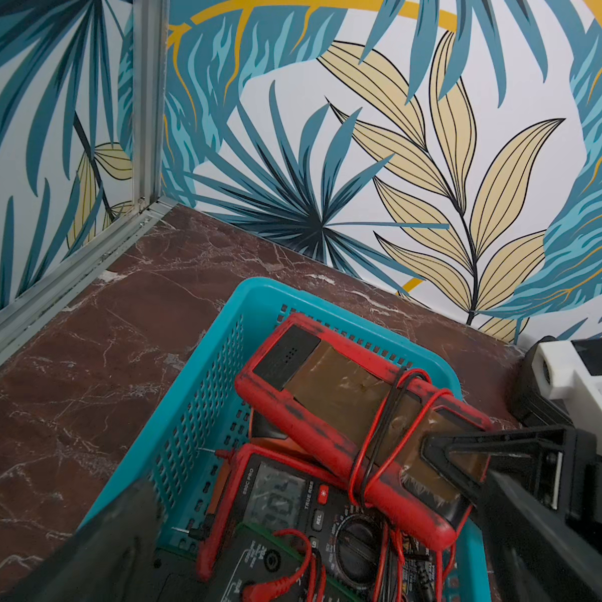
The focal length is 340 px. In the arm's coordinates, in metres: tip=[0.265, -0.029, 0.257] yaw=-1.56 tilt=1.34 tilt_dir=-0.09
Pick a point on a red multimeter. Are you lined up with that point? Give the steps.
Red multimeter: pixel (426, 515)
Where the gripper would land if lowered straight down: (226, 588)
Offset right in the picture: about 0.104 m
Offset up in the picture: about 0.033 m
Picture right, in the arm's axes = (cos(yaw), sin(yaw)) = (cos(-1.56), sin(-1.56)) = (0.011, -1.000)
Picture up, in the arm's axes = (-sin(yaw), cos(yaw)) = (1.000, 0.011)
Move = offset right * picture right + offset up * picture up = 0.104 * (0.011, -1.000) + 0.033 * (1.000, 0.011) = (0.034, -0.104) m
Goal = tip + move = (0.265, -0.029) + (0.034, -0.104) = (0.299, -0.133) m
Distance to move = sqrt(0.034^2 + (-0.104)^2) = 0.109 m
Lined up (within 0.02 m)? 0.109 >= 0.02, so no
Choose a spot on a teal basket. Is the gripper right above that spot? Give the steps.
Teal basket: pixel (201, 415)
Where the gripper would land if lowered straight down: (226, 588)
Offset right in the picture: about -0.032 m
Offset up in the picture: about 0.125 m
Picture right, in the arm's axes = (cos(yaw), sin(yaw)) = (cos(-1.56), sin(-1.56)) = (0.011, -1.000)
Picture up, in the arm's axes = (-sin(yaw), cos(yaw)) = (1.000, 0.011)
Move = offset right * picture right + offset up * picture up = -0.032 * (0.011, -1.000) + 0.125 * (1.000, 0.011) = (0.125, 0.033) m
Goal = tip + move = (0.265, -0.029) + (0.125, 0.033) = (0.390, 0.004) m
Distance to move = sqrt(0.125^2 + 0.033^2) = 0.129 m
Lined up (within 0.02 m)? 0.129 >= 0.02, so no
